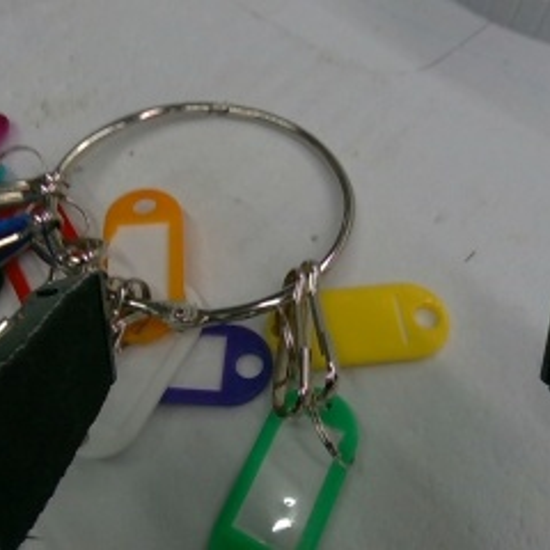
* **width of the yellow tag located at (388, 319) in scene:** 2 centimetres
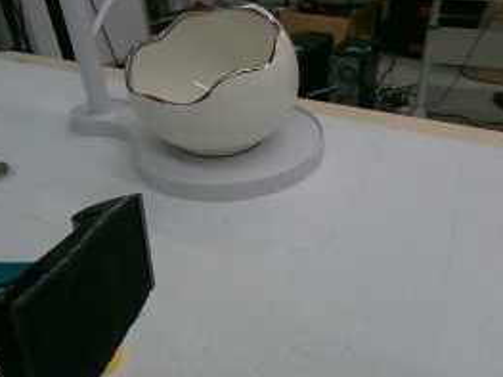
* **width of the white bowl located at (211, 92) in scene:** 12 centimetres
